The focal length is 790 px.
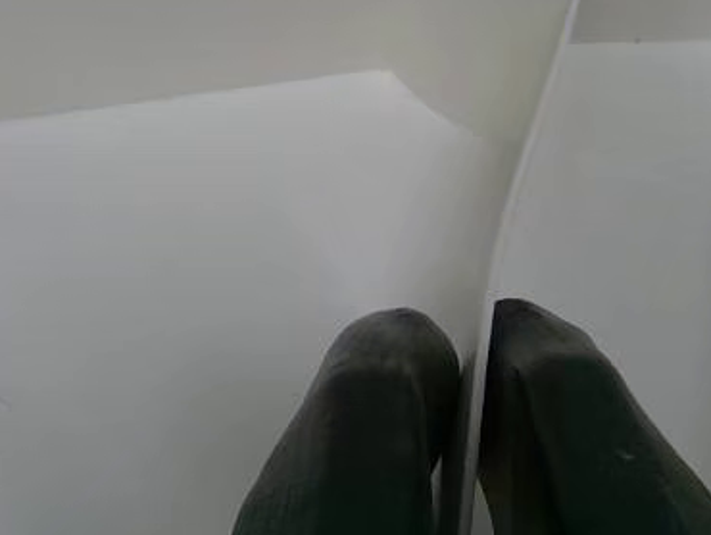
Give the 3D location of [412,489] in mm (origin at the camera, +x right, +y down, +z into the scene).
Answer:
(5, 18, 63)

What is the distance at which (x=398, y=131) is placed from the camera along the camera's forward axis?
149 mm

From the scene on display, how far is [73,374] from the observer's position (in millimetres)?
121

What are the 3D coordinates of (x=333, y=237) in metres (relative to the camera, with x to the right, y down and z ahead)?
(-0.004, -0.005, 0.138)

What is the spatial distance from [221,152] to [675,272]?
8.5 centimetres

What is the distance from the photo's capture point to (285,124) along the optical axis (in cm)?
15.2

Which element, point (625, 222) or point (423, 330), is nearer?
point (423, 330)

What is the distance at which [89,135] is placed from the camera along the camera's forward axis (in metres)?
0.15

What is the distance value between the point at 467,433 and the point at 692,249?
0.07m

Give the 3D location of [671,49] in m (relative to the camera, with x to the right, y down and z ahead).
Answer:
(0.067, -0.046, 0.162)

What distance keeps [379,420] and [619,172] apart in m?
0.10

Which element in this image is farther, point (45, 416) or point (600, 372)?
point (45, 416)

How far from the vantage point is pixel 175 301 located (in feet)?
0.42

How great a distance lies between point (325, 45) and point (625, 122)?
0.06 meters

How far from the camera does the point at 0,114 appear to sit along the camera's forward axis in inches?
6.12

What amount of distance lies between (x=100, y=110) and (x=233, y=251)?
0.04 m

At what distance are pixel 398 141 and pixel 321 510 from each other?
98mm

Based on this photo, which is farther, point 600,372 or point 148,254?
point 148,254

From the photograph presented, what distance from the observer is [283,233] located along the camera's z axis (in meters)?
0.14

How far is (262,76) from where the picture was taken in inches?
6.11

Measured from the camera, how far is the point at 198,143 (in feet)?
0.49
